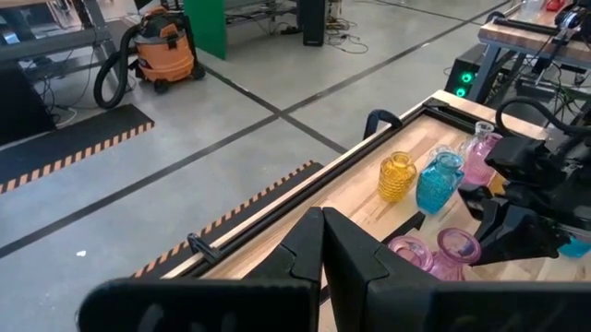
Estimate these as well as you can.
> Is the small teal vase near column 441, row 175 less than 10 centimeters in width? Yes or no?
yes
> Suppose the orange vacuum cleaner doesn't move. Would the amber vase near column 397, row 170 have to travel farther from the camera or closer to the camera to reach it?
farther
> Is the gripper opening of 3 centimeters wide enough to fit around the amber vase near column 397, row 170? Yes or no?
no
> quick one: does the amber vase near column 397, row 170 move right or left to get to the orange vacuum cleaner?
left
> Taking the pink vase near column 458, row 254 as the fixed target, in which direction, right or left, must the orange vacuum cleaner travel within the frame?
right
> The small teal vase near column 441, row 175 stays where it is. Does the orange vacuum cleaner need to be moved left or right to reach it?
right
